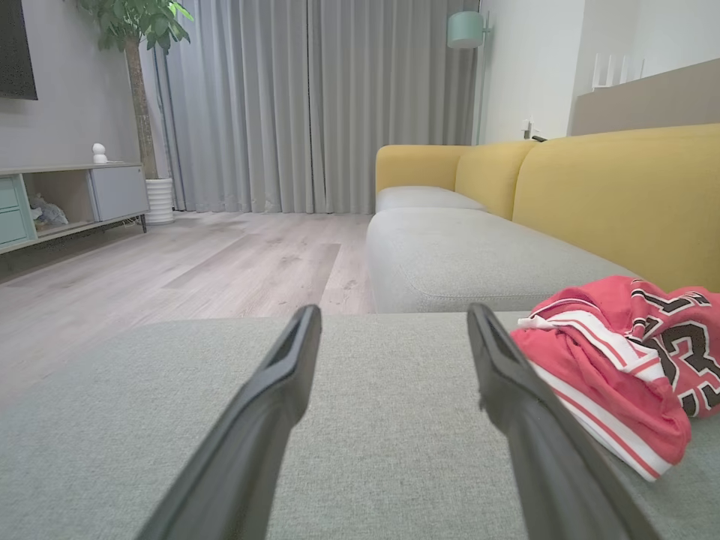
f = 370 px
If I drew a straight line from the surface at (124,63) to the surface at (124,164), how long would it be in m? Answer: 1.09
How far back is the surface at (31,159) relative to the surface at (523,337), as seen by the camera in m? Answer: 1.93
At what distance from the camera does the surface at (120,91) appear in m? Answer: 3.02
Which would the camera see as farther away: the surface at (124,164) or the surface at (674,148)? Answer: surface at (124,164)
So which is further, the surface at (273,133) or the surface at (124,63)? Answer: surface at (273,133)
how far the surface at (120,91) from the surface at (523,337)
(Unit: m) Answer: 3.67
